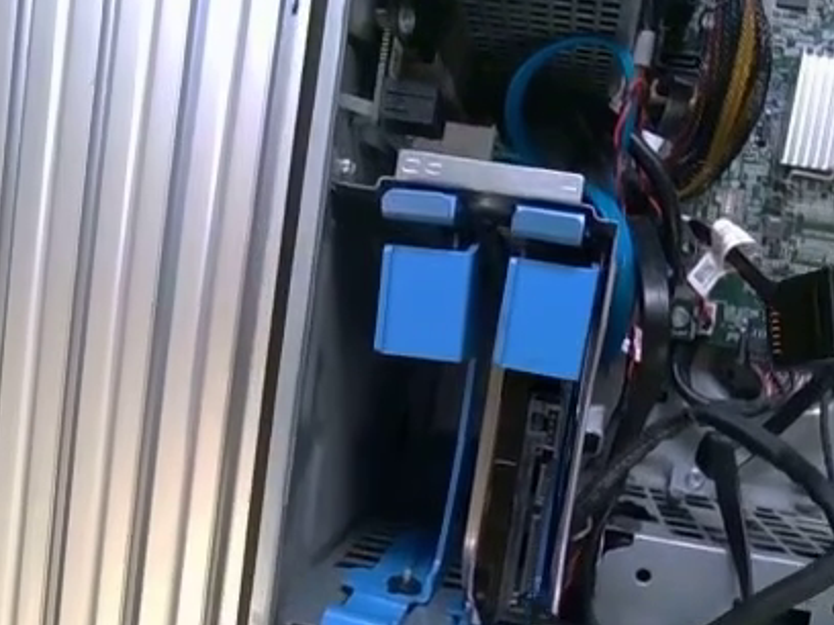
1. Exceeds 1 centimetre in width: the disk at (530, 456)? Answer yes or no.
Yes.
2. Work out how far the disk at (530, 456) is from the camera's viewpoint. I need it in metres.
The disk at (530, 456) sits about 0.198 metres away.
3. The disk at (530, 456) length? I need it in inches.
It's 2.3 inches long.
